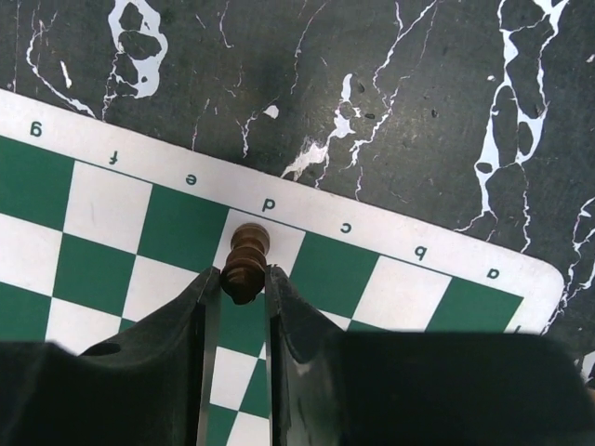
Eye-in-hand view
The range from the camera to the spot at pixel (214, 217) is 18.6 centimetres.
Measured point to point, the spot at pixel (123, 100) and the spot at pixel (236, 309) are 11.1 centimetres apart.
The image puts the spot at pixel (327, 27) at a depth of 16.6 centimetres.
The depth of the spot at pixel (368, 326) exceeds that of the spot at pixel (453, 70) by 3.2 centimetres.
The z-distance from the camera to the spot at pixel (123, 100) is 16.9 centimetres.
